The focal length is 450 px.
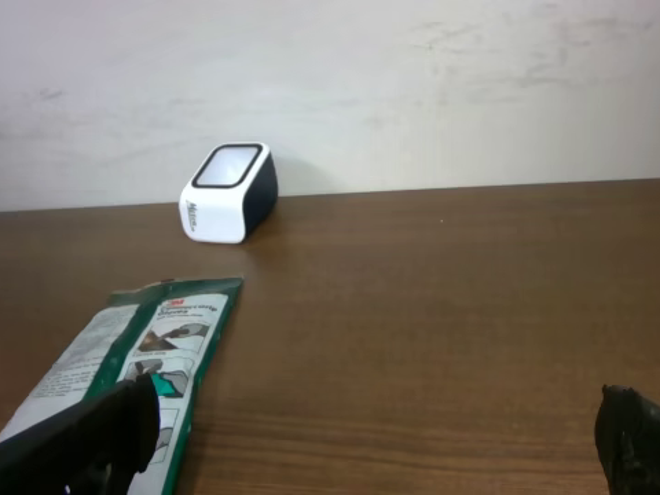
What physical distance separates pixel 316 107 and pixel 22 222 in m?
0.50

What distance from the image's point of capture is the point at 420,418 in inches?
11.41

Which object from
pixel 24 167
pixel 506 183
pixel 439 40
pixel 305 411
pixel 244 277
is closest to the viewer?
pixel 305 411

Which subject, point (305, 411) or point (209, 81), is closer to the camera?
point (305, 411)

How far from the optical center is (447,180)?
1.982 feet

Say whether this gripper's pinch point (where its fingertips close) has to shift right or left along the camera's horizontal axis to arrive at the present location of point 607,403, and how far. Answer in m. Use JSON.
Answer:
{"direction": "right", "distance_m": 0.049}

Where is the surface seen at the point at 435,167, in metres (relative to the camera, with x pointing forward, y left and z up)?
(0.597, -0.144, 0.109)

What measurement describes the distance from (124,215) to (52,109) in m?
0.18

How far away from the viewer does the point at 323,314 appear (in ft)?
1.33

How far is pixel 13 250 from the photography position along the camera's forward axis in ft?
2.07

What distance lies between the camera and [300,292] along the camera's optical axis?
44.0cm

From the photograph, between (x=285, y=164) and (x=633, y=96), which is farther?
(x=285, y=164)

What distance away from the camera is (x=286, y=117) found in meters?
0.60

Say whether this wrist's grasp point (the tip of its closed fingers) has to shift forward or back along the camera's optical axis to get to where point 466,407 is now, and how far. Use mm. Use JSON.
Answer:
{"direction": "forward", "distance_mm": 196}

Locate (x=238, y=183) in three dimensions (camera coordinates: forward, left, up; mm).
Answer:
(540, 107, 76)

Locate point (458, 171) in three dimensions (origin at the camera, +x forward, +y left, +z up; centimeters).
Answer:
(59.4, -17.5, 10.4)

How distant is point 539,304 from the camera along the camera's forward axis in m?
0.37

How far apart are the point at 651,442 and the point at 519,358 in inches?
10.52

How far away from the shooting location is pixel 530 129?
0.55 metres

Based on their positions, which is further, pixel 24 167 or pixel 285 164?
pixel 24 167

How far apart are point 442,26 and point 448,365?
1.294ft

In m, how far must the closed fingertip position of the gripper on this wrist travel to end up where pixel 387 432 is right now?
0.21

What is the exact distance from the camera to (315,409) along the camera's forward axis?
31.2 centimetres

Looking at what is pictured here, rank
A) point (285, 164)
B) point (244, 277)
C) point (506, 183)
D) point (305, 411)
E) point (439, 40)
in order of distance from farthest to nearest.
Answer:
point (285, 164)
point (506, 183)
point (439, 40)
point (244, 277)
point (305, 411)

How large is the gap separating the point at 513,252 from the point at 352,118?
0.903 feet

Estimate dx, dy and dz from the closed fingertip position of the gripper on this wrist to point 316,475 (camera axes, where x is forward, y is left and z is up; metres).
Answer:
(0.173, 0.015, -0.102)

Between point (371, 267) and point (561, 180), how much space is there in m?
0.31
